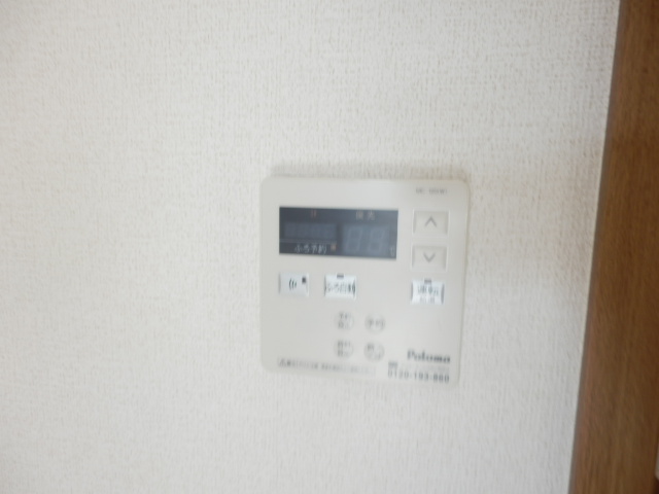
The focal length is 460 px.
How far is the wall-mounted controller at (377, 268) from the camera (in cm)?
27.8
